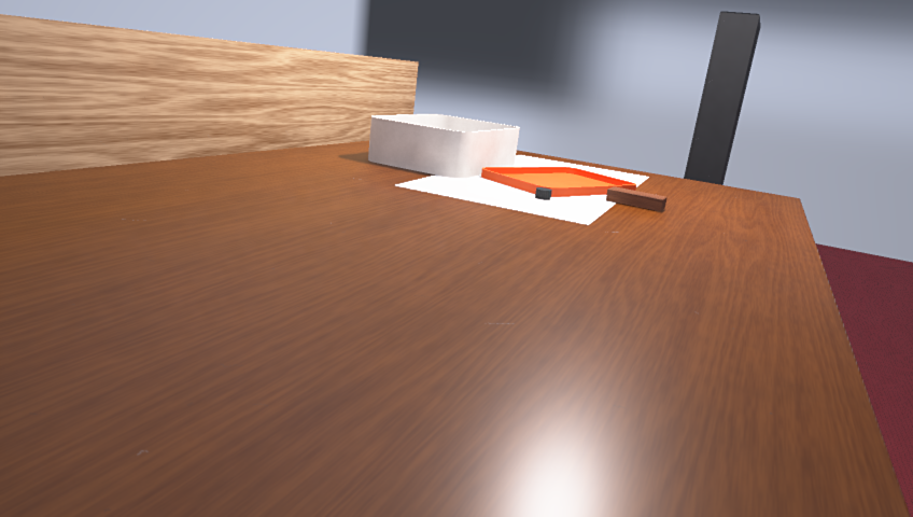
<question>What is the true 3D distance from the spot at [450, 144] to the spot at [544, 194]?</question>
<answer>roughly 18.4 centimetres</answer>
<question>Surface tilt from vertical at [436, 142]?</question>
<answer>roughly 0°</answer>
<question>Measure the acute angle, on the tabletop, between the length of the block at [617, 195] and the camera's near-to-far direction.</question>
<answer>roughly 63°</answer>
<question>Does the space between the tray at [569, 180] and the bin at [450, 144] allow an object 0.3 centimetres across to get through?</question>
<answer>yes</answer>
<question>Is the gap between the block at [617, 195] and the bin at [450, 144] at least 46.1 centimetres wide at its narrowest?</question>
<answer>no</answer>
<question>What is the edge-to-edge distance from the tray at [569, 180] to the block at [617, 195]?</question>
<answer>roughly 2.3 centimetres</answer>
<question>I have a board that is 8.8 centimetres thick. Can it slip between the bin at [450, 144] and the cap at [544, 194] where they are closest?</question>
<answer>yes</answer>
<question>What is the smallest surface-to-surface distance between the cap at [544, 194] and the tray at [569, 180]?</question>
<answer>roughly 0.6 centimetres</answer>
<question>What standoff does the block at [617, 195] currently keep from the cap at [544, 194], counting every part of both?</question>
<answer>roughly 10.0 centimetres</answer>
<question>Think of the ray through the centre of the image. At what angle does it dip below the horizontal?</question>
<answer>roughly 17°</answer>
